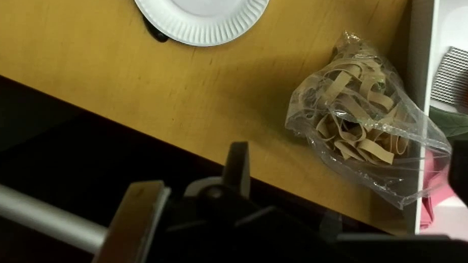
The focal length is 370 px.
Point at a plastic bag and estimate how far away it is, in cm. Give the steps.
Pixel: (374, 137)
Edge pixels: (334, 170), (406, 93)
Size in pixels = √((406 - 334)² + (170 - 93)²) = 105 px
Real size ≈ 12.2 cm
Depth = focal length · real size / size in pixels = 370 · 12.2 / 105 = 43.0 cm
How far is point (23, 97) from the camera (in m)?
0.823
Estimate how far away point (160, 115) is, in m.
0.633
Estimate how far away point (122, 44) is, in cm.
60.5
